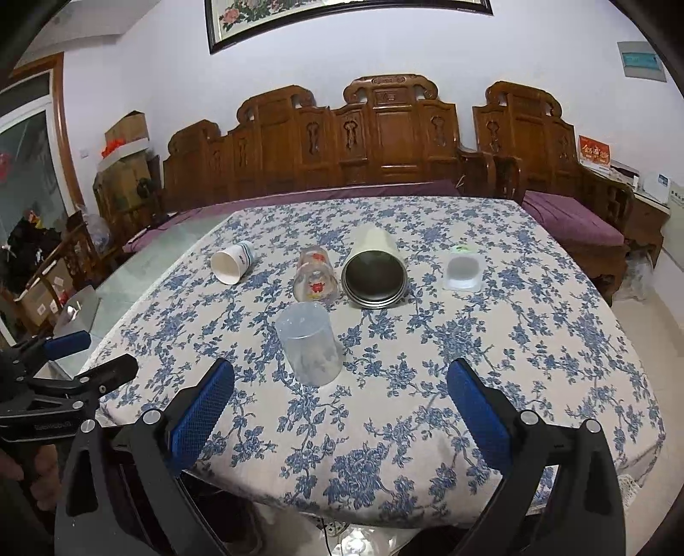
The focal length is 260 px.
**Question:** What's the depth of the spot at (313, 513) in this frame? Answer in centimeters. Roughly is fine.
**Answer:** Approx. 17 centimeters.

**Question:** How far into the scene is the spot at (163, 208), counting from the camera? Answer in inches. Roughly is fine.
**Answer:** Approx. 67 inches.

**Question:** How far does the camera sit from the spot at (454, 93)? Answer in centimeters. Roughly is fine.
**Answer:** Approx. 106 centimeters.

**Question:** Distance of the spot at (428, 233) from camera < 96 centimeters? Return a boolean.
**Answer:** True

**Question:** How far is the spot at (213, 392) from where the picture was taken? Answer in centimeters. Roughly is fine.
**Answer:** Approx. 9 centimeters.

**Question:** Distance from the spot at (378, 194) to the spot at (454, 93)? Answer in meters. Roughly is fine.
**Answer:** Approx. 0.79 meters.

